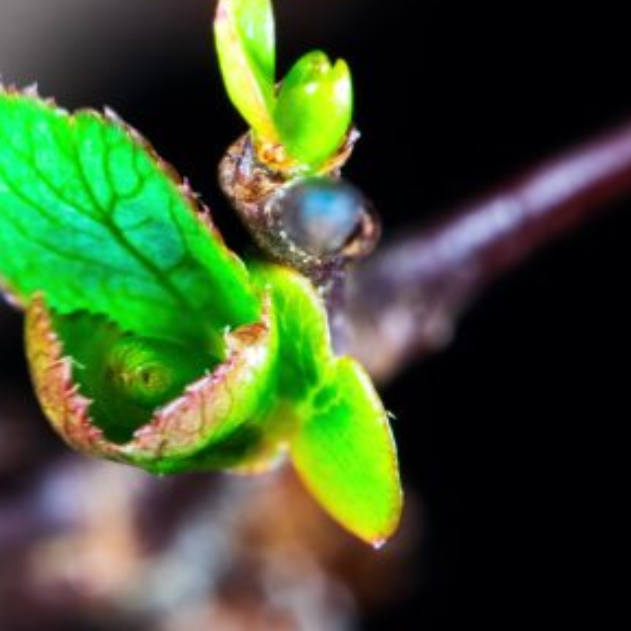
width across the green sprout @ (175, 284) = 0.6 inches
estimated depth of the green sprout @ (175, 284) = 3.2 inches
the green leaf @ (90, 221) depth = 3.2 inches
